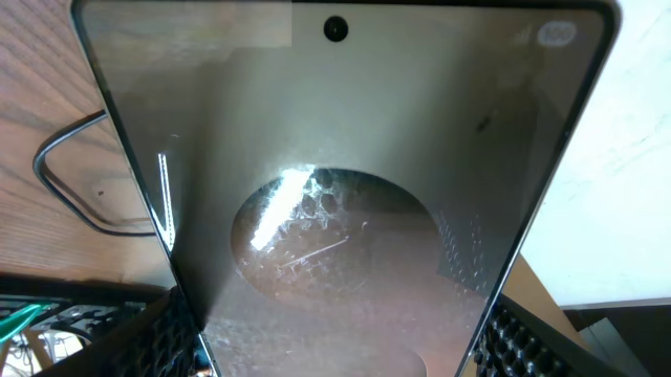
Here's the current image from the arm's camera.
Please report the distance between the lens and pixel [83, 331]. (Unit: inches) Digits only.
18.5
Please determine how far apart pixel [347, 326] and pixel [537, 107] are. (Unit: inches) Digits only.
2.7
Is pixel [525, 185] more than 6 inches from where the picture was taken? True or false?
False.
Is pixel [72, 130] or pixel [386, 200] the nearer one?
pixel [386, 200]
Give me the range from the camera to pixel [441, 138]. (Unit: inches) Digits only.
2.6
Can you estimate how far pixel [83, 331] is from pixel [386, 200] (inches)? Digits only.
22.6
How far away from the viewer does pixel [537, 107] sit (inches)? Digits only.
2.4
